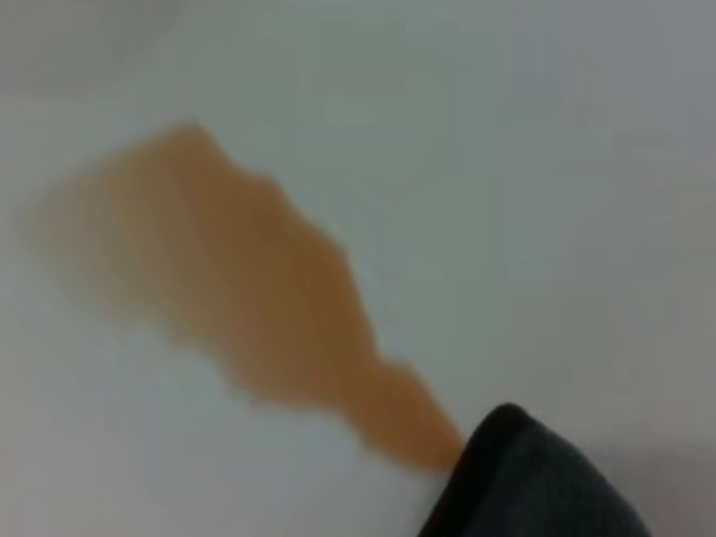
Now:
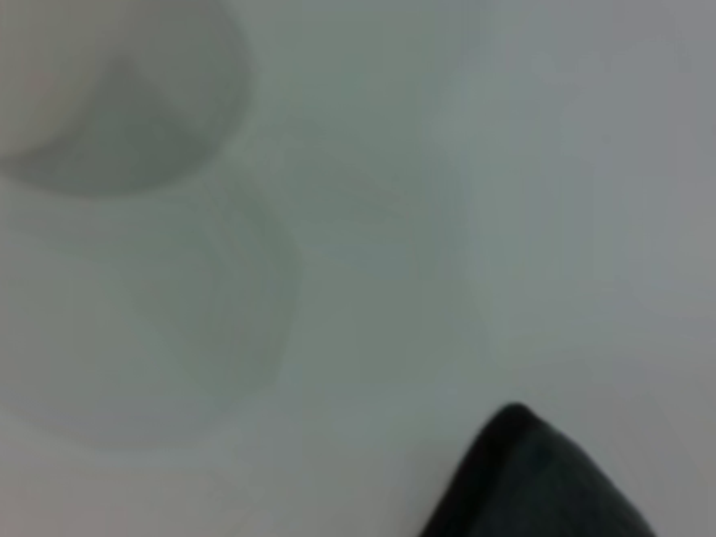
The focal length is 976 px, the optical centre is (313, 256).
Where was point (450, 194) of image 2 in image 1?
out of view
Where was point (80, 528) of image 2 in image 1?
[58, 167]
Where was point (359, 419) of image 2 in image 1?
[263, 31]
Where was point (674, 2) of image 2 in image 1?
out of view
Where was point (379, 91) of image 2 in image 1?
out of view
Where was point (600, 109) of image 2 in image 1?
out of view
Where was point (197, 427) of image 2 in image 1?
[129, 73]
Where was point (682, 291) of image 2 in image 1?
out of view
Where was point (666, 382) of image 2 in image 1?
out of view
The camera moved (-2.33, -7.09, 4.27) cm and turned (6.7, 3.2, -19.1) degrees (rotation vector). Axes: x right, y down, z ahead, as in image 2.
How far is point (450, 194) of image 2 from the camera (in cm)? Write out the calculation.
In image 1: out of view, so can't triangulate
Depth by eye ≈ 25.4 cm
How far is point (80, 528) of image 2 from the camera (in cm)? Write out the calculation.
In image 1: (58, 167)
Lens distortion: small
Without the rotation = (58, 167) rotated by (-6.7, -3.2, 19.1) degrees = (27, 191)
Parallax in y = 191 − 528 = -337 px
Pixels from centre = 191 − 256 = -65 px
Depth = (focal length × move down − pixels from centre × move ahead) / parallax = (976 × (-7.09) − (-65) × 4.27) / (-337) = (-6919.84 − (-277.55)) / (-337) = -6642.29 / (-337) = 19.7 cm
